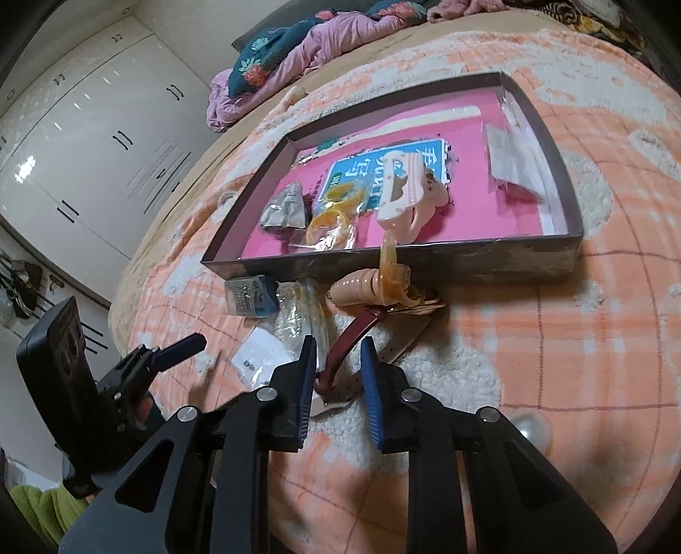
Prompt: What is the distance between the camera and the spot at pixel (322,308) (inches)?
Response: 7.1 inches

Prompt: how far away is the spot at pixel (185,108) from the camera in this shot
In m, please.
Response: 1.891 meters

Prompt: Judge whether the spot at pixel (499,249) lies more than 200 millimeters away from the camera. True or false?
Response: False

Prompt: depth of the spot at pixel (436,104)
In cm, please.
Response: 22.7 centimeters

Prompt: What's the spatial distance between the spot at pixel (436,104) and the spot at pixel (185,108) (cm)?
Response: 282.1 centimeters

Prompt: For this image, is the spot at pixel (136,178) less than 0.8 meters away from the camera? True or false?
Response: False

